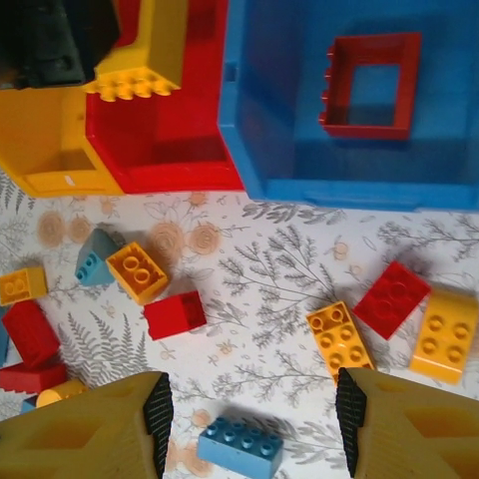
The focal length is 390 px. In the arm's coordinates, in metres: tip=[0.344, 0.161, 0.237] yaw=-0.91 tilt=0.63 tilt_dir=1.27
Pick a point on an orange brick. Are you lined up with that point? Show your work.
Orange brick: at (340, 339)
Spot straight below the gripper: (359, 303)
Gap right in the image ≈ -0.015 m
Gap up in the image ≈ -0.028 m
Image right, in the arm's axes = (cos(yaw), sin(yaw)) = (cos(-0.91), sin(-0.91)) = (0.614, -0.790)
Image up, in the arm's axes = (-sin(yaw), cos(yaw)) = (0.790, 0.614)
Move = gap right × image right + gap up × image up = -0.015 × (0.614, -0.790) + (-0.028) × (0.790, 0.614) = (-0.031, -0.005) m
Goal = tip + move = (0.344, 0.161) + (-0.031, -0.005) = (0.313, 0.156) m
Length of the move = √((-0.031)² + (-0.005)²) = 0.031 m
Lined up (within 0.02 m)? 0.031 ≥ 0.02, so no
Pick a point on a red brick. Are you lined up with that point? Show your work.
Red brick: at (393, 296)
Spot straight below the gripper: (359, 303)
Gap right in the image ≈ 0.024 m
Gap up in the image ≈ 0.004 m
Image right, in the arm's axes = (cos(yaw), sin(yaw)) = (cos(-0.91), sin(-0.91)) = (0.614, -0.790)
Image up, in the arm's axes = (-sin(yaw), cos(yaw)) = (0.790, 0.614)
Move = gap right × image right + gap up × image up = 0.024 × (0.614, -0.790) + 0.004 × (0.790, 0.614) = (0.018, -0.017) m
Goal = tip + move = (0.344, 0.161) + (0.018, -0.017) = (0.362, 0.144) m
Length of the move = √(0.018² + (-0.017)²) = 0.025 m
Lined up (within 0.02 m)? 0.025 ≥ 0.02, so no
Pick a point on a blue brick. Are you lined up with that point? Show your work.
Blue brick: at (239, 446)
Spot straight below the gripper: (359, 303)
Gap right in the image ≈ -0.094 m
Gap up in the image ≈ -0.113 m
Image right, in the arm's axes = (cos(yaw), sin(yaw)) = (cos(-0.91), sin(-0.91)) = (0.614, -0.790)
Image up, in the arm's axes = (-sin(yaw), cos(yaw)) = (0.790, 0.614)
Move = gap right × image right + gap up × image up = -0.094 × (0.614, -0.790) + (-0.113) × (0.790, 0.614) = (-0.147, 0.005) m
Goal = tip + move = (0.344, 0.161) + (-0.147, 0.005) = (0.197, 0.166) m
Length of the move = √((-0.147)² + 0.005²) = 0.147 m
Lined up (within 0.02 m)? 0.147 ≥ 0.02, so no
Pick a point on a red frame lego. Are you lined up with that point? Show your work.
Red frame lego: at (408, 84)
Spot straight below the gripper: (359, 303)
Gap right in the image ≈ 0.040 m
Gap up in the image ≈ 0.145 m
Image right, in the arm's axes = (cos(yaw), sin(yaw)) = (cos(-0.91), sin(-0.91)) = (0.614, -0.790)
Image up, in the arm's axes = (-sin(yaw), cos(yaw)) = (0.790, 0.614)
Move = gap right × image right + gap up × image up = 0.040 × (0.614, -0.790) + 0.145 × (0.790, 0.614) = (0.139, 0.057) m
Goal = tip + move = (0.344, 0.161) + (0.139, 0.057) = (0.483, 0.218) m
Length of the move = √(0.139² + 0.057²) = 0.150 m
Lined up (within 0.02 m)? 0.150 ≥ 0.02, so no
